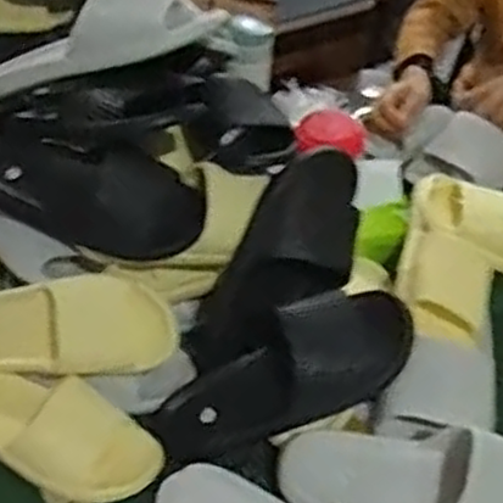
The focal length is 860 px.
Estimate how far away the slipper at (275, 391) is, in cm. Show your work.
Edges: (139, 422), (411, 319)
True size across the view ≈ 29.1 cm
Size in the image = √((411 − 139)² + (422 − 319)²) = 291 px
Distance = focal length × true size ÷ size in the image = 860 × 29.1 ÷ 291 = 86.0 cm
